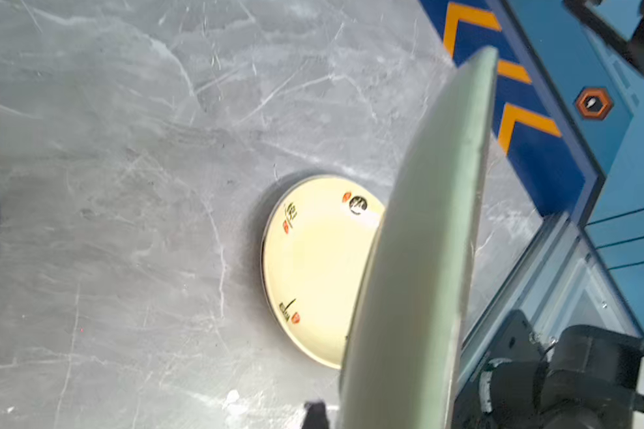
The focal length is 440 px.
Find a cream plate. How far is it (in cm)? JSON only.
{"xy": [324, 221], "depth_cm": 39.8}
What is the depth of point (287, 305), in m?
0.350
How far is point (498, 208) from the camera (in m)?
0.569
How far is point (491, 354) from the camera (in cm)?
47.3
